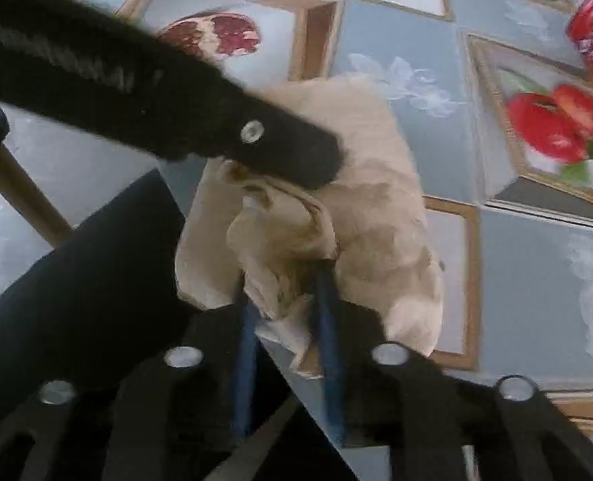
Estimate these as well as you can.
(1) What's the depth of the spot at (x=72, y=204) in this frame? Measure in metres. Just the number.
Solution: 0.736
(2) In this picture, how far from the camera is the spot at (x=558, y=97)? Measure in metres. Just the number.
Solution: 0.196
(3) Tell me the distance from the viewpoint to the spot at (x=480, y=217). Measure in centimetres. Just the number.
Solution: 15.6
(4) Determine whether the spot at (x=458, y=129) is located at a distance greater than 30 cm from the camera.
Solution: no
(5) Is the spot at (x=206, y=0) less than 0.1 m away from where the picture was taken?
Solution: no
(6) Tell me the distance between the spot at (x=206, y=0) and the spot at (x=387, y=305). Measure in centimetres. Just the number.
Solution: 20.7
